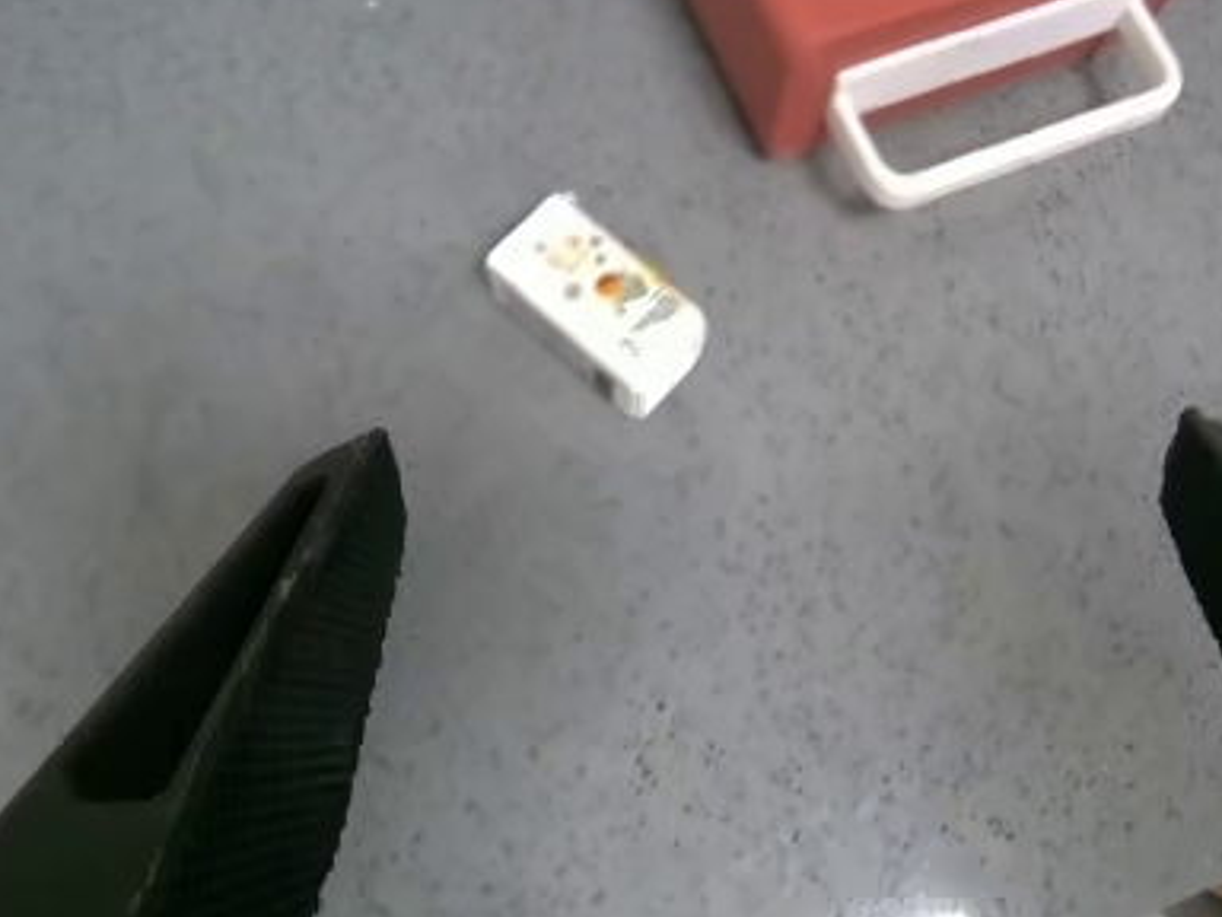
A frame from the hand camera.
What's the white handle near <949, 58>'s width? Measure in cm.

Somewhere near 5.9 cm.

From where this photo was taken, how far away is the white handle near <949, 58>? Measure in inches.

16.5 in.

